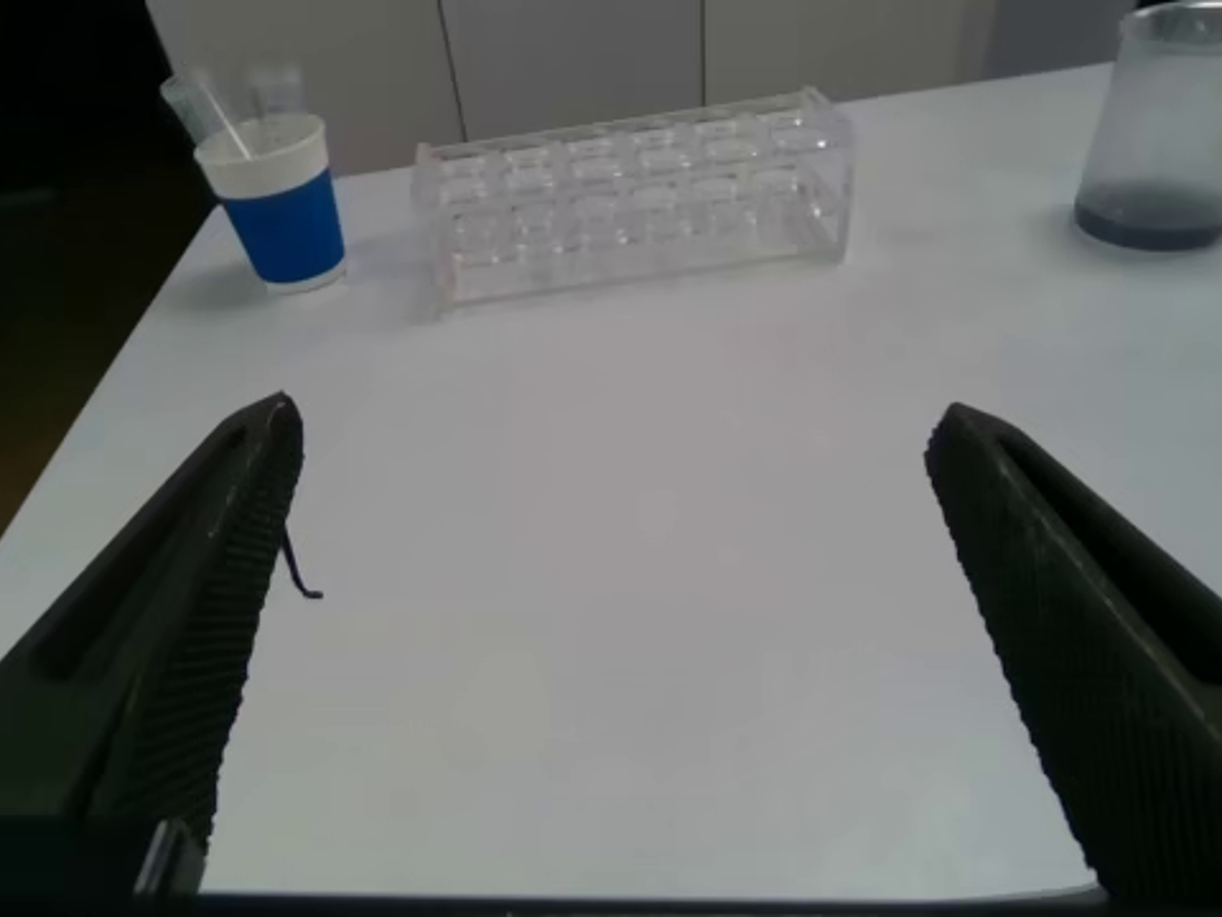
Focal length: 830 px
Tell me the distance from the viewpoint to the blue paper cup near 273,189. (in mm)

The depth is 479mm.

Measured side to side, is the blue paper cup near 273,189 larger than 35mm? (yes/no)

Yes.

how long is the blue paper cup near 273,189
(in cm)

I make the blue paper cup near 273,189 about 10.2cm.

